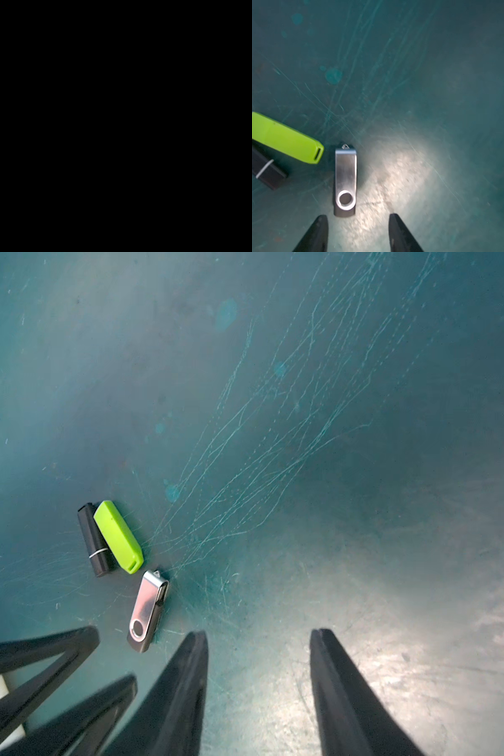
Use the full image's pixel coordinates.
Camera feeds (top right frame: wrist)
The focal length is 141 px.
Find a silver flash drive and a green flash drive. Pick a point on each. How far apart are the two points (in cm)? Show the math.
Silver flash drive: at (345, 179), depth ≈ 11.6 cm
Green flash drive: at (283, 138), depth ≈ 10.7 cm
Gap in the image plane ≈ 5.6 cm
Depth gap = 11.6 − 10.7 = 0.9 cm
Total distance = √(gap in the image plane² + depth gap²) = √(5.6² + 0.9²) = 5.7 cm
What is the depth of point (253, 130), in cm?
10.5
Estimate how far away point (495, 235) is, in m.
0.15
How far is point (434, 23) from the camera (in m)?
0.12
